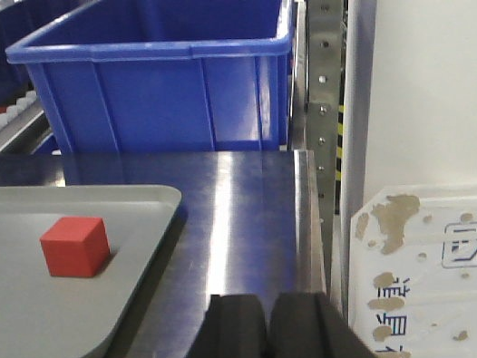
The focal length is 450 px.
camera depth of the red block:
34.2 cm.
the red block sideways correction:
Left by 14.3 cm.
